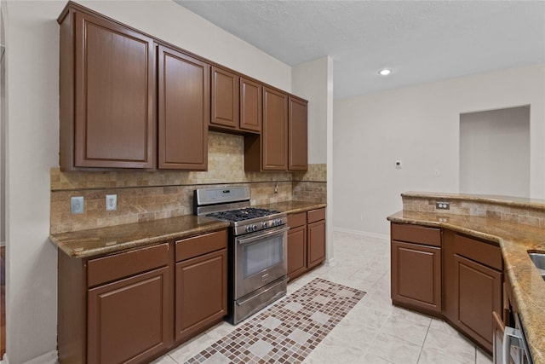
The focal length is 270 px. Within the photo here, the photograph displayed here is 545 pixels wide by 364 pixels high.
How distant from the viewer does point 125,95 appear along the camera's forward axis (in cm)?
193

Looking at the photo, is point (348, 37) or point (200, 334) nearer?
point (200, 334)

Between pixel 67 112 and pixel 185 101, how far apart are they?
843 mm

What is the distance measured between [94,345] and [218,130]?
211 centimetres

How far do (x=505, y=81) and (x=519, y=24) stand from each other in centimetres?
150

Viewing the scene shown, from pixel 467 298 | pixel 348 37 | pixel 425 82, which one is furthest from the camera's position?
pixel 425 82

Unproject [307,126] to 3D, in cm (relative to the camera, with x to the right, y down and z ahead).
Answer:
(52, -81, 392)

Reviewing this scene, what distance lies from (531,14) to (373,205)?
3.49 m

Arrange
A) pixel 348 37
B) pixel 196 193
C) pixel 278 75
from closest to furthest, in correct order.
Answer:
pixel 196 193 < pixel 348 37 < pixel 278 75

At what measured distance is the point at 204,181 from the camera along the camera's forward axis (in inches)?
114

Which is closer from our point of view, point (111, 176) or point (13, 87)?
point (13, 87)

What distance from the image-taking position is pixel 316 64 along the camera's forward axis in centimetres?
380

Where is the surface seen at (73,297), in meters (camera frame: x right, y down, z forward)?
(-1.20, 0.70, 1.62)

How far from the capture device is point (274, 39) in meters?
3.25

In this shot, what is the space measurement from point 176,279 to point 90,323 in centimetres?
54

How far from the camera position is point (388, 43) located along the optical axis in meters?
3.30

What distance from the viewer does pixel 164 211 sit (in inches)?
98.2

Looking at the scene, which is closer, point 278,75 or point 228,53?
point 228,53

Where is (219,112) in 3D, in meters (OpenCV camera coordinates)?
(-0.52, -0.67, 2.62)

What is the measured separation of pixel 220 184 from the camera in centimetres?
308

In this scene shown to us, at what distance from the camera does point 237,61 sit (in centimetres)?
322

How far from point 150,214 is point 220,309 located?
40.4 inches

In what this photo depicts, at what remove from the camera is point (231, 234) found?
2.31m
